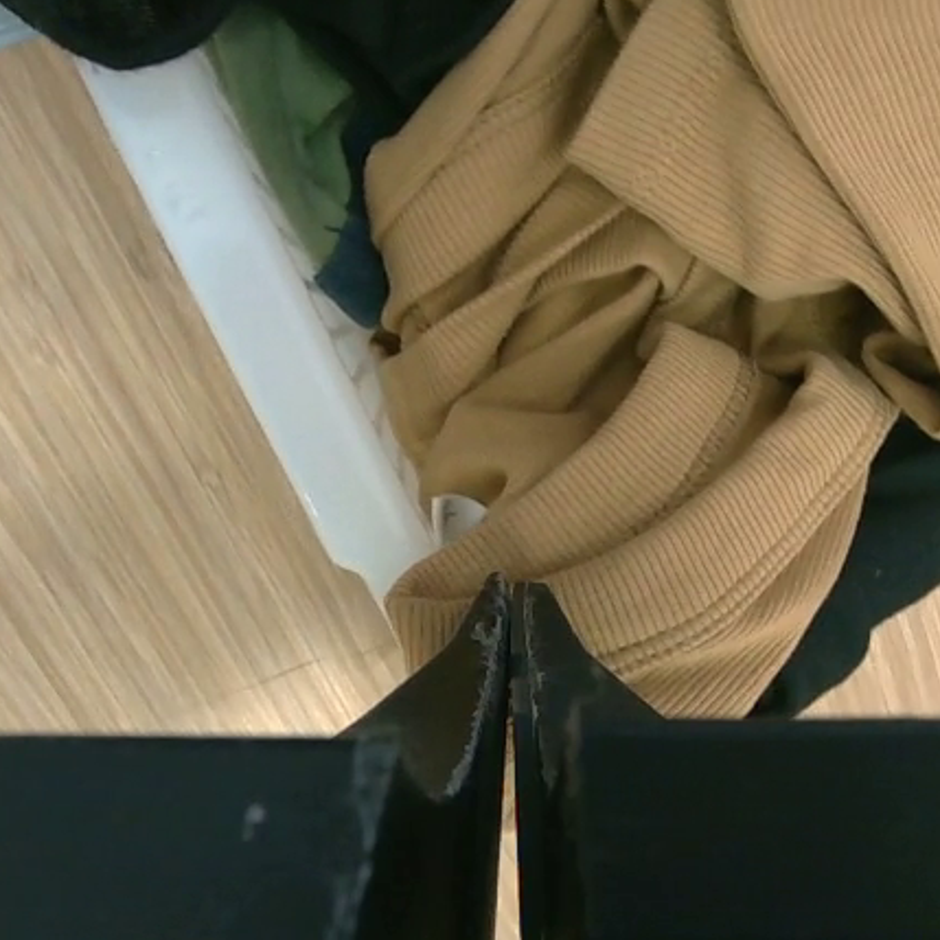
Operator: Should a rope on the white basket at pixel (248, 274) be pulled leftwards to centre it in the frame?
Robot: no
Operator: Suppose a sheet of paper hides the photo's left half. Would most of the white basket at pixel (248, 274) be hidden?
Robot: yes
